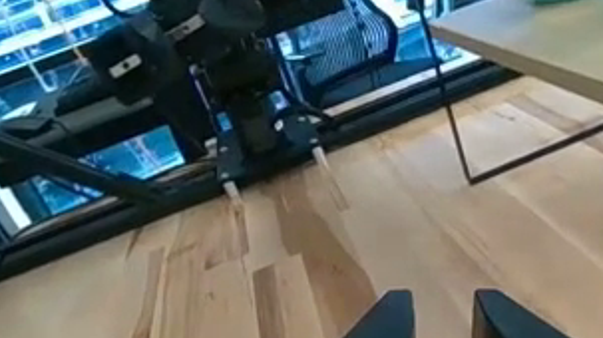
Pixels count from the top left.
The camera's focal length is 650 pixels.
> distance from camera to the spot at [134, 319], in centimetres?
I'd estimate 56.7 centimetres.
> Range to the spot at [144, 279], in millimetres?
Depth: 635 millimetres.
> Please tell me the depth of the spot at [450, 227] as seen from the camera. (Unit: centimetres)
Maybe 50.8 centimetres.
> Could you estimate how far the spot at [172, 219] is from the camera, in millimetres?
The depth is 763 millimetres.
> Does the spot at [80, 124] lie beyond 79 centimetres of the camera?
yes
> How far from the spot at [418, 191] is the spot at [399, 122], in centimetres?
I'd say 21.1 centimetres.
